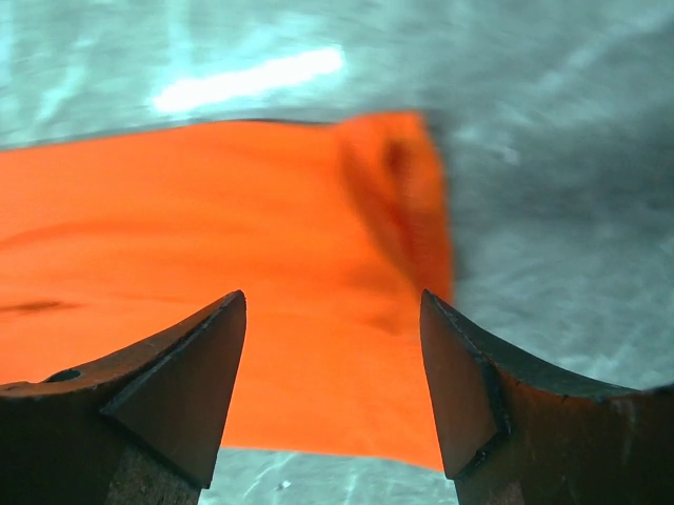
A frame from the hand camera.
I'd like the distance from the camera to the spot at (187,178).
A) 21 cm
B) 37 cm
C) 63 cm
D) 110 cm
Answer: A) 21 cm
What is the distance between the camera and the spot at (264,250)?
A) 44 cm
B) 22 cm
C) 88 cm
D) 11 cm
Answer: B) 22 cm
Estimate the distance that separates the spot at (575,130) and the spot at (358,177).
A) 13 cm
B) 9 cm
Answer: B) 9 cm
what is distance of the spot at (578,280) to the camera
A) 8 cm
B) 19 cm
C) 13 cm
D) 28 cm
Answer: B) 19 cm
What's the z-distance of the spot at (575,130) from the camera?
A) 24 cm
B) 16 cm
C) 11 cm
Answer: B) 16 cm
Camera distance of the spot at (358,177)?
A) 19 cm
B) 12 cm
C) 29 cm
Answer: A) 19 cm
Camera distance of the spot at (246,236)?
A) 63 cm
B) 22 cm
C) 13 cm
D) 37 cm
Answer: B) 22 cm
